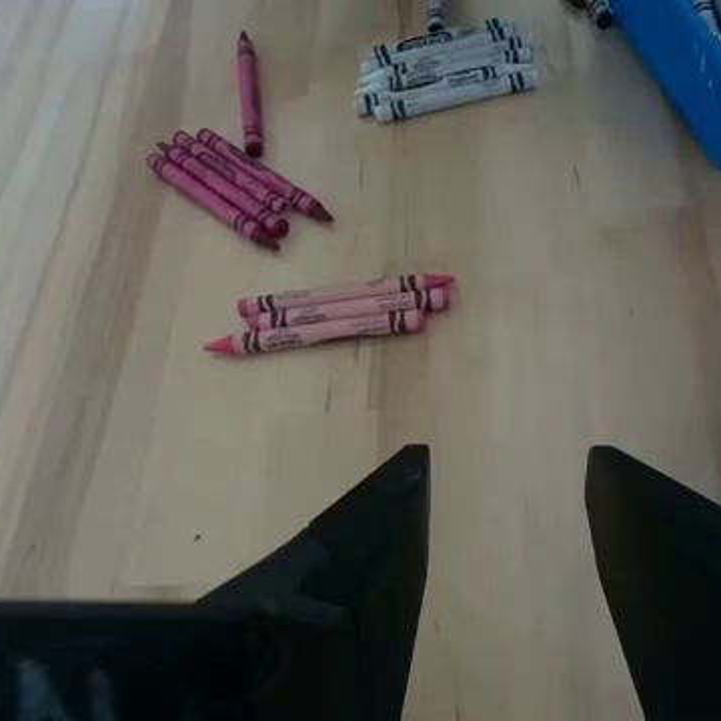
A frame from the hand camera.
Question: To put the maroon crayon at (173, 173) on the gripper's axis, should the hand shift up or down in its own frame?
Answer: up

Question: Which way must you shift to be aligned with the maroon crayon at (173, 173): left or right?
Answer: left

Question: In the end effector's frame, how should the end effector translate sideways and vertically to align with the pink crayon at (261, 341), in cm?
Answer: 9.0 centimeters to the left and 2.6 centimeters down

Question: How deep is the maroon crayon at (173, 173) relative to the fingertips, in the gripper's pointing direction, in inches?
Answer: around 9.0 inches

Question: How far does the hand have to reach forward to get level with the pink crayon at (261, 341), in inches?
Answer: around 6.2 inches

